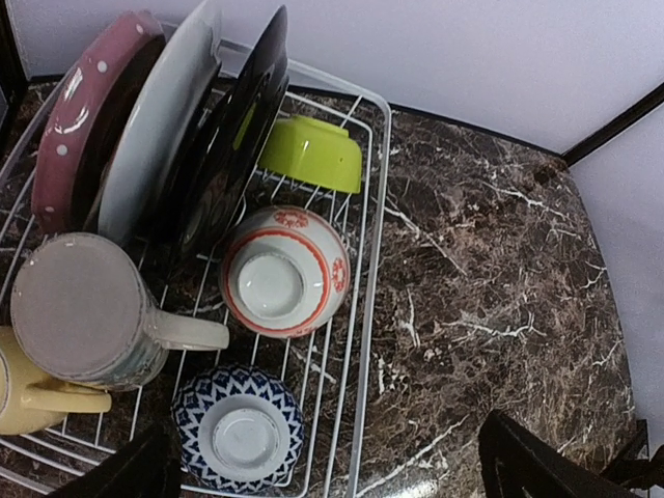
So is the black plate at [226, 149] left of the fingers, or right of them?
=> Horizontally, the black plate at [226, 149] is offset from the gripper to the left.
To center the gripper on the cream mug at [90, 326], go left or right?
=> From the hand's current position, the cream mug at [90, 326] is to the left.
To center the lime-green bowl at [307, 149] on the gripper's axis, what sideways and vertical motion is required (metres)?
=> Aligning the claw with the lime-green bowl at [307, 149] in the gripper's frame takes 0.017 m to the left and 0.047 m up.
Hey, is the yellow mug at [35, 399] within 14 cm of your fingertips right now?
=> No
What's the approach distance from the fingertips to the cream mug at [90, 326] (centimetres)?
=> The fingertips would draw level with the cream mug at [90, 326] after a forward move of 5.1 cm.
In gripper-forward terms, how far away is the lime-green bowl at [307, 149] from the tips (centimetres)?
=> The forward offset of the lime-green bowl at [307, 149] from the gripper's fingertips along the gripper's axis is 23.0 cm.
